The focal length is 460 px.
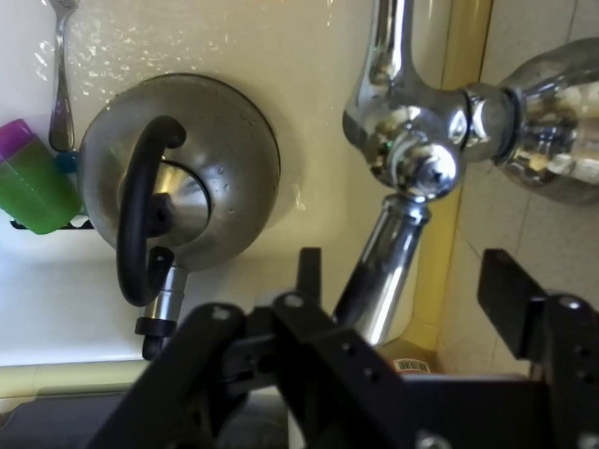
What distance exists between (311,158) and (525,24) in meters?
0.29

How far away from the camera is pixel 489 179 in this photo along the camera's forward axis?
295 mm

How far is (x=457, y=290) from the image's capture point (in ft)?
1.20

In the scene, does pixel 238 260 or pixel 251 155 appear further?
pixel 238 260

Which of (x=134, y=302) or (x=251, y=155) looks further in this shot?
(x=251, y=155)

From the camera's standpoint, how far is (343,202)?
20.50 inches

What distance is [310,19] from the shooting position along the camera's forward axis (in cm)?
44.4

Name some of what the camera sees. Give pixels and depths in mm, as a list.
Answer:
- metal kettle (225, 156): 390 mm
- chrome lever handle (384, 268): 146 mm

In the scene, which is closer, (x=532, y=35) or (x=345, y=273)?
(x=532, y=35)

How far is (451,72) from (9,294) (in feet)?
1.58

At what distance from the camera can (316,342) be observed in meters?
0.10

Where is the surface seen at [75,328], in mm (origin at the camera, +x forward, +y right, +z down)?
(451, -216, 101)

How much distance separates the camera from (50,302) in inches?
18.93

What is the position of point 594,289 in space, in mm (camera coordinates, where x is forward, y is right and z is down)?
(196, 129, 28)

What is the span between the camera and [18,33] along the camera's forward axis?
0.44 meters

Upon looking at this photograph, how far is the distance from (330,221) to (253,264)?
0.10 meters

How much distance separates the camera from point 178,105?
1.289 feet

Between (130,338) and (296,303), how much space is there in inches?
14.21
